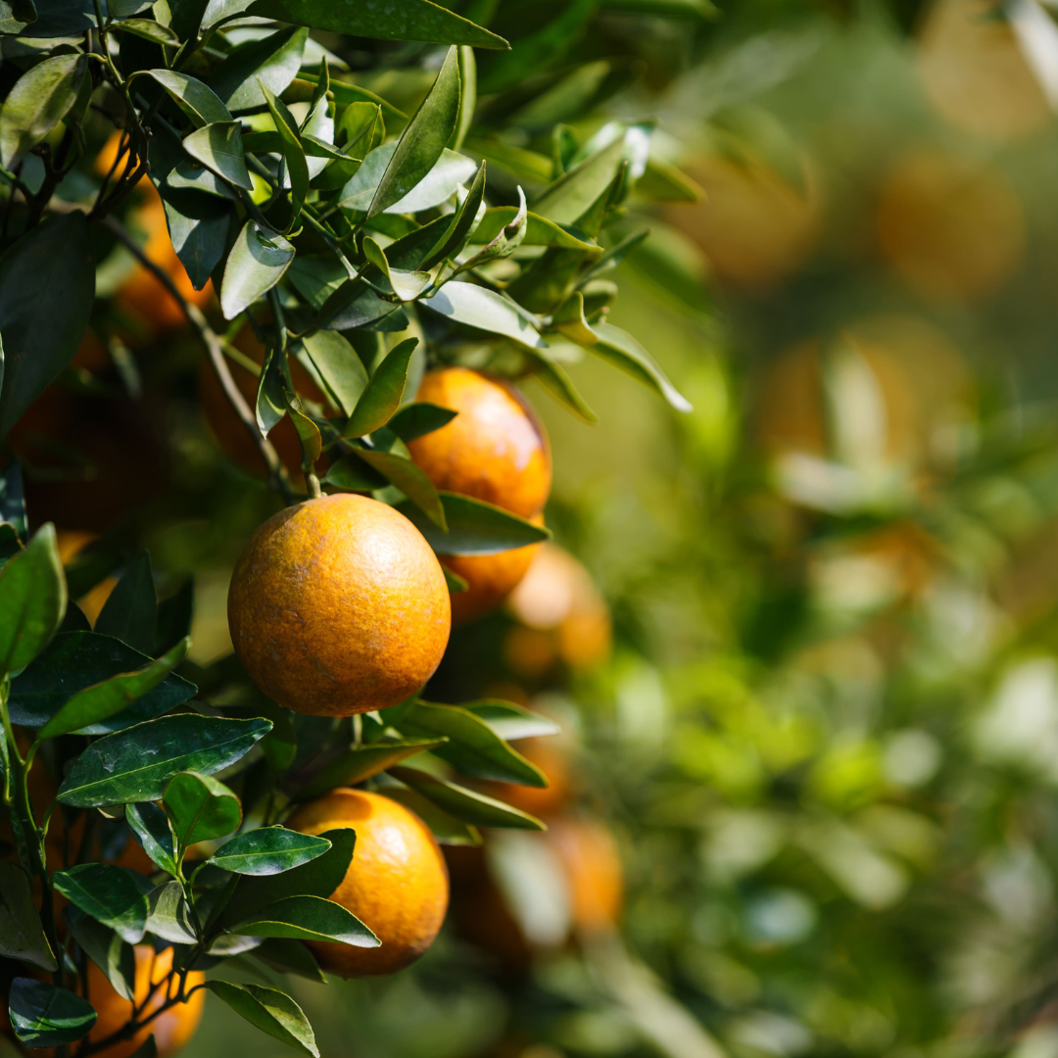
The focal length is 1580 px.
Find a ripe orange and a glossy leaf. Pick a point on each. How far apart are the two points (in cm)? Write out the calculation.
Ripe orange: at (338, 606), depth ≈ 46.3 cm
Glossy leaf: at (156, 756), depth ≈ 45.7 cm
Difference across the image ≈ 6.8 cm
Depth difference = 46.3 - 45.7 = 0.6 cm
Straight-line distance = sqrt(difference across the image^2 + depth difference^2) = sqrt(6.8^2 + 0.6^2) = 6.8 cm
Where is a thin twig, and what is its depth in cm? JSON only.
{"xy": [214, 359], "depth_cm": 51.2}
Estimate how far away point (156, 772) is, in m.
0.455
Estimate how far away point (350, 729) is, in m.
0.533
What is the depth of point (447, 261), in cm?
46.8
